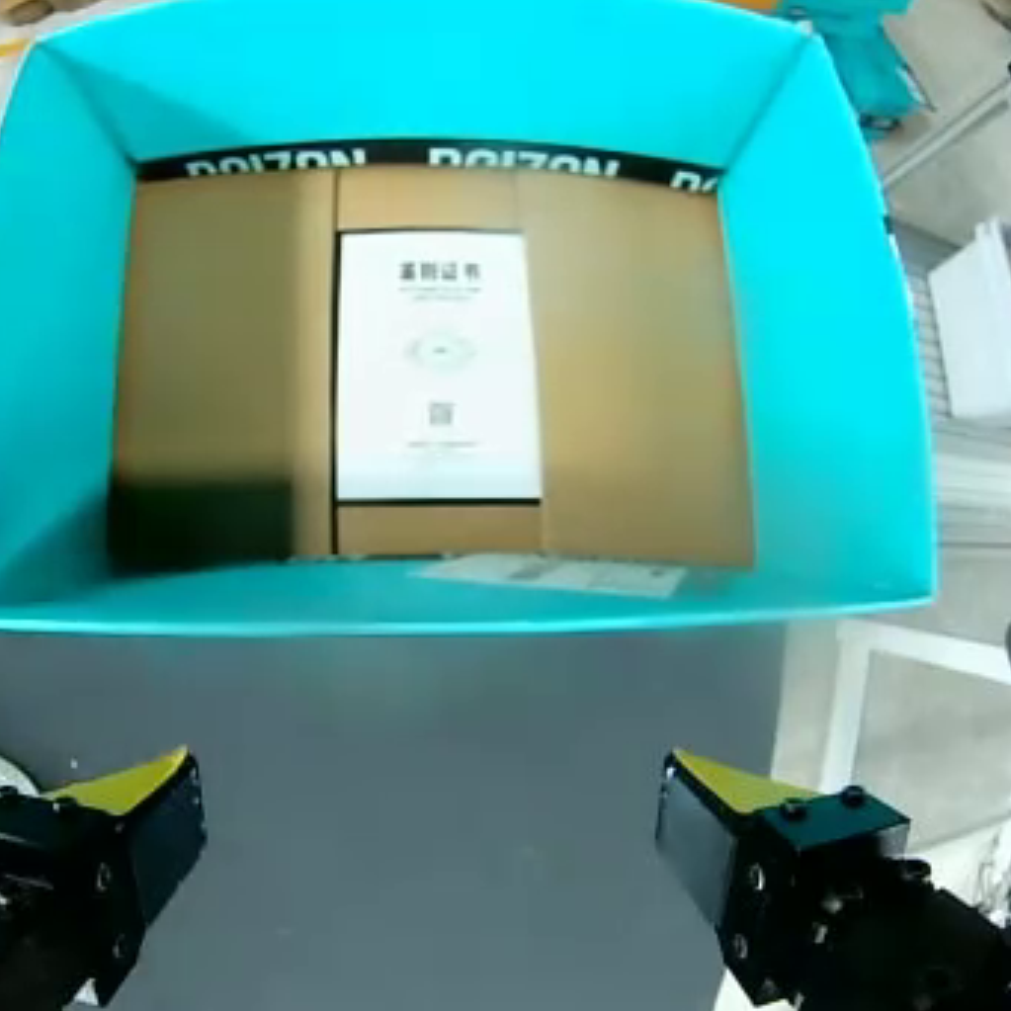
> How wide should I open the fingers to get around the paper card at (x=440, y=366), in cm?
11.3 cm
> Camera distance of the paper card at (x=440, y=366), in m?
0.345 m
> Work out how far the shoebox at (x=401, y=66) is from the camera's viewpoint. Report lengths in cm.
25.2 cm
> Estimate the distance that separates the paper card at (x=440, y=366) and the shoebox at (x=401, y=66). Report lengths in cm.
17.2 cm
